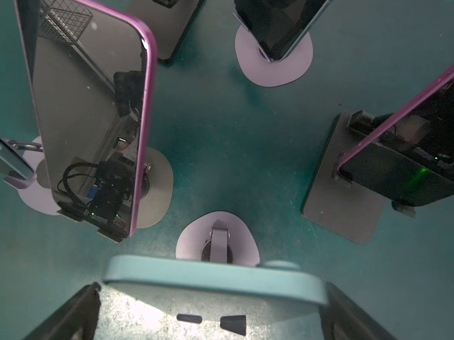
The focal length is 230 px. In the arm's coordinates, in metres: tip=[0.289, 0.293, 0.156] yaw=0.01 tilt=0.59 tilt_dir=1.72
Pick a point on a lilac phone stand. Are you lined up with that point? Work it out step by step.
Lilac phone stand: pixel (216, 238)
Going straight down, the gripper lands at: (218, 239)
Gap right in the image ≈ -0.002 m
Gap up in the image ≈ 0.001 m
Image right, in the arm's axes = (cos(yaw), sin(yaw)) = (cos(0.01), sin(0.01)) = (1.000, 0.010)
Image up, in the arm's axes = (-sin(yaw), cos(yaw)) = (-0.010, 1.000)
Move = gap right × image right + gap up × image up = -0.002 × (1.000, 0.010) + 0.001 × (-0.010, 1.000) = (-0.002, 0.001) m
Goal = tip + move = (0.289, 0.293) + (-0.002, 0.001) = (0.287, 0.294) m
Distance to move = √((-0.002)² + 0.001²) = 0.002 m
Lined up (within 0.02 m)? 0.002 < 0.02, so yes
